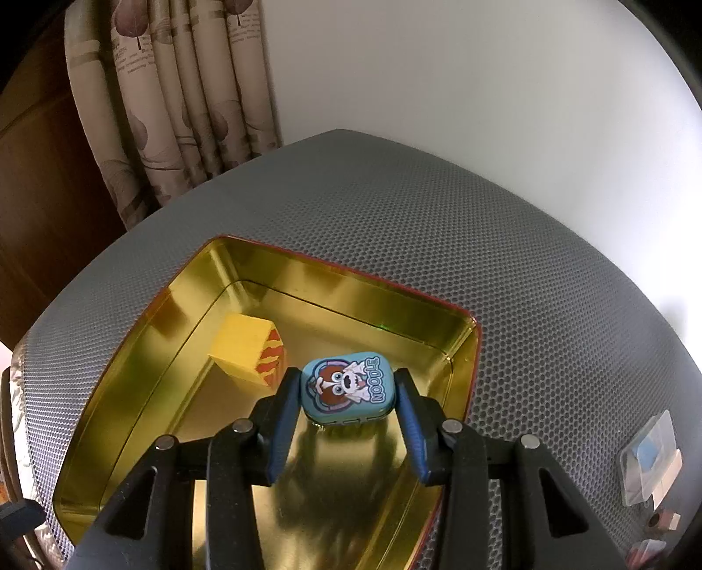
Operator: Estimate, in the real 3D scene, the distance from the spot at (141, 395) to the spot at (253, 83). (in m) Round it. Tell me briefly.
Robot: Roughly 0.71m.
Operator: What's the 3D distance the spot at (556, 346) to the spot at (418, 422) (m)? Round it. Tell me briefly.
Robot: About 0.18m.
Operator: What is the depth value of the spot at (249, 187) (m)? Round it. Tell me briefly.
Robot: Close to 0.32m.
Operator: distance from camera to the spot at (556, 346) (m)? Round it. Answer in a sentence.
Robot: I'd say 0.17m.
Operator: Compute the depth of the spot at (418, 422) in camera coordinates. (in m) Round it. Tell me briefly.
Robot: Roughly 0.08m.
Operator: The spot at (368, 464) nearer to the lens than the spot at (520, 255)? (Y/N)
Robot: Y
